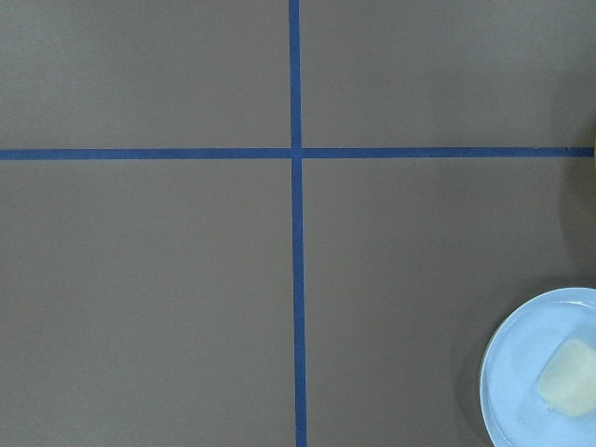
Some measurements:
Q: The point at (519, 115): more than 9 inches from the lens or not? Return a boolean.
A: True
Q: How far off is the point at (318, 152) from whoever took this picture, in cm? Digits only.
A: 41.1
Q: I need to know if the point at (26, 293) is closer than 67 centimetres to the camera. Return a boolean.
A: True
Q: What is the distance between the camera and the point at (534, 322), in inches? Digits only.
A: 15.8
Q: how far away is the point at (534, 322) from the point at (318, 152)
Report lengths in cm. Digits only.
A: 25.6
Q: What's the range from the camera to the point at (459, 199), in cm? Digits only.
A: 41.4
